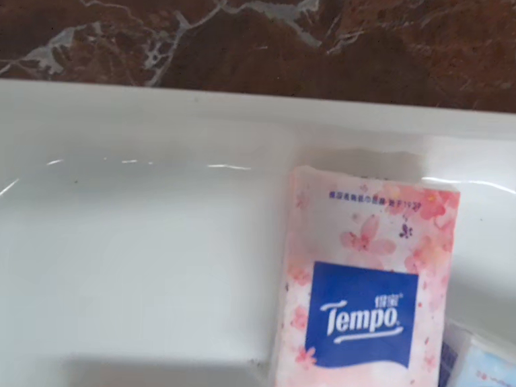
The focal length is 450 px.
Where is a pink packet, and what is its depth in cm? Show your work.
Position in the image: (372, 233)
Edge pixels: (282, 294), (444, 313)
Apparent size = sqrt((444 - 282)^2 + (313 - 294)^2) = 163 px
Actual size: about 5.1 cm
Distance from the camera = focal length * actual size / apparent size = 450 * 5.1 / 163 = 14.1 cm
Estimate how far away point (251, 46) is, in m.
0.166
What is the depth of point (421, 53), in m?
0.171
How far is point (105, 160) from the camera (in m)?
0.159
